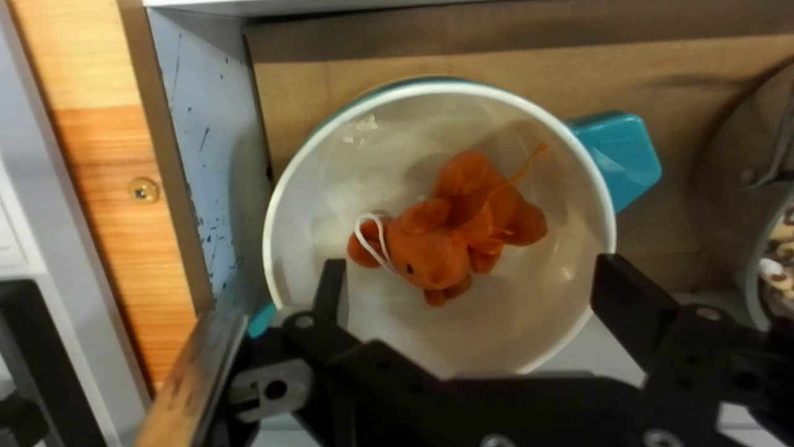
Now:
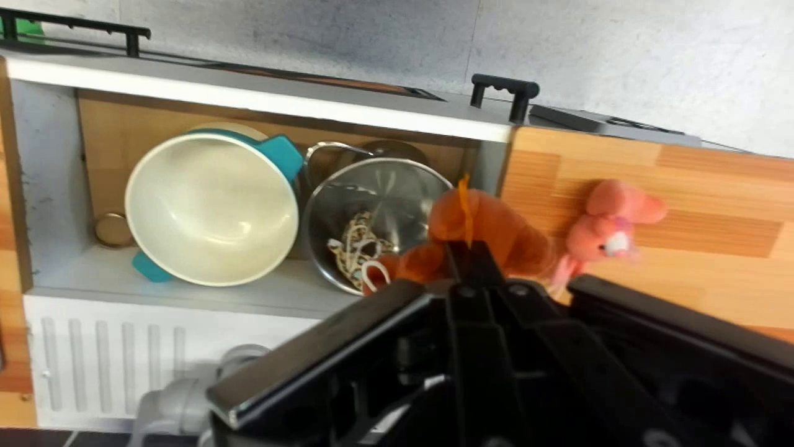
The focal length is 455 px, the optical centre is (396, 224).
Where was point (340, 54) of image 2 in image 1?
out of view
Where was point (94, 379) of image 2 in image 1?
out of view
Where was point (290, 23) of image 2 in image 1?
out of view
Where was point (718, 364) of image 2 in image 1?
on the gripper
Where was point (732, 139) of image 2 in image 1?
out of view
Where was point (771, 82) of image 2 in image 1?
out of view
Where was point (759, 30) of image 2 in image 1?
out of view
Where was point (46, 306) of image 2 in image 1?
out of view
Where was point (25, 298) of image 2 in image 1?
out of view
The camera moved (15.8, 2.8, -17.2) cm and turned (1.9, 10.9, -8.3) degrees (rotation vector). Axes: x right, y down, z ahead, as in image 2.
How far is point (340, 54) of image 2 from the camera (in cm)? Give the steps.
In image 1: out of view, so can't triangulate
Estimated depth ≈ 82.0 cm
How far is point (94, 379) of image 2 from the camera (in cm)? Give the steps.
In image 1: out of view, so can't triangulate
Estimated depth ≈ 34.5 cm
